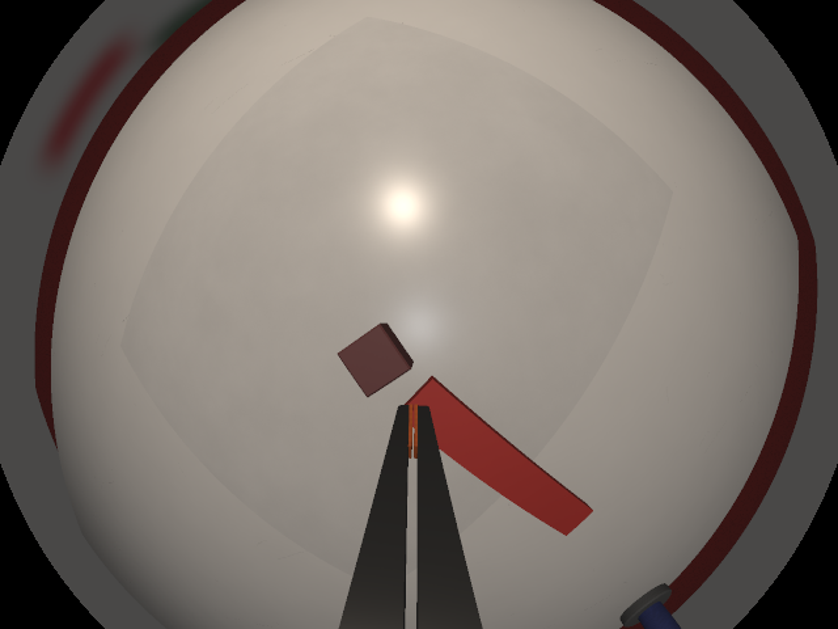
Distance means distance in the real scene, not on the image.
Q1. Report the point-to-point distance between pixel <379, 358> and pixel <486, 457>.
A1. About 90 millimeters.

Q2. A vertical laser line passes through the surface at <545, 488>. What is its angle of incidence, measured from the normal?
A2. About 0 deg.

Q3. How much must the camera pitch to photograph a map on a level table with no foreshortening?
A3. About 2 deg.

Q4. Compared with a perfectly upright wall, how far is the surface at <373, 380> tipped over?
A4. About 90 deg.

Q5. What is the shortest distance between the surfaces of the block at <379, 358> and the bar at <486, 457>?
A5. About 14 millimeters.

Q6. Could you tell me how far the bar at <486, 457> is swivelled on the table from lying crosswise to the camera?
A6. About 42 deg.

